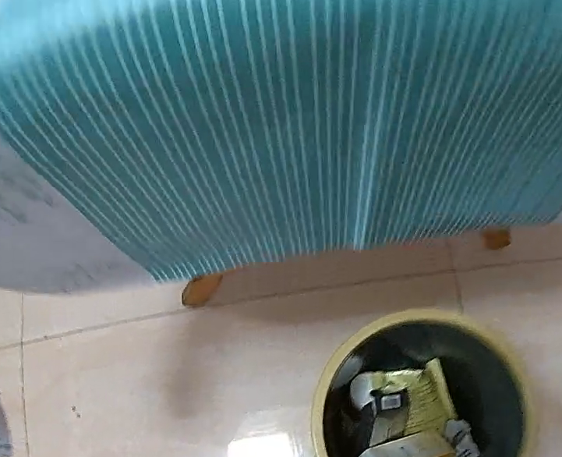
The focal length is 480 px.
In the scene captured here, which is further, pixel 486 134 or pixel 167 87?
pixel 486 134

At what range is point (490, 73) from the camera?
13.6 centimetres

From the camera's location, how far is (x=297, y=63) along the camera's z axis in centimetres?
13.1

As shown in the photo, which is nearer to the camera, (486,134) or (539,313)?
(486,134)

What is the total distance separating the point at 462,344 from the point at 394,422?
0.460 ft

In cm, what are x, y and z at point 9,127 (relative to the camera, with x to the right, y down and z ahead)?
(-8.4, -3.6, 13.0)

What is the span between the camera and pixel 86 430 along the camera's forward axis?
2.279 feet

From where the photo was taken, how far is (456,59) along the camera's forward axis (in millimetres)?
131

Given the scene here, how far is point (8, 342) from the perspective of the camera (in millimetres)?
777

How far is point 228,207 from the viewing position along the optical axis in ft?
0.662

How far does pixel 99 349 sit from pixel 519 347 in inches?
26.99

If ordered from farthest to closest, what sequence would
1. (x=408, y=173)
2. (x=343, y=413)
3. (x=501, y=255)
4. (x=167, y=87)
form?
(x=501, y=255) > (x=343, y=413) > (x=408, y=173) > (x=167, y=87)

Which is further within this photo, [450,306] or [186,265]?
[450,306]

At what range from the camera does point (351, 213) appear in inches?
8.63

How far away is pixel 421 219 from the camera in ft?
0.760

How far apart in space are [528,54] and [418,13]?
0.040 meters

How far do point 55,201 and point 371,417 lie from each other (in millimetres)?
488

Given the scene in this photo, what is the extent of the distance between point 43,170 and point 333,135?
0.101 meters

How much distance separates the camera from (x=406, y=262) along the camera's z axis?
745mm

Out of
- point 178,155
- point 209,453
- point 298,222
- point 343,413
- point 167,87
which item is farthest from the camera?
point 209,453

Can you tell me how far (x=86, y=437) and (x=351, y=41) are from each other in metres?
0.760

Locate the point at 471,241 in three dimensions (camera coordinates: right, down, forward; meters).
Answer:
(0.310, 0.013, 0.746)

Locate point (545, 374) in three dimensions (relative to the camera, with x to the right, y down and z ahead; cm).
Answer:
(41.2, 21.6, 64.2)
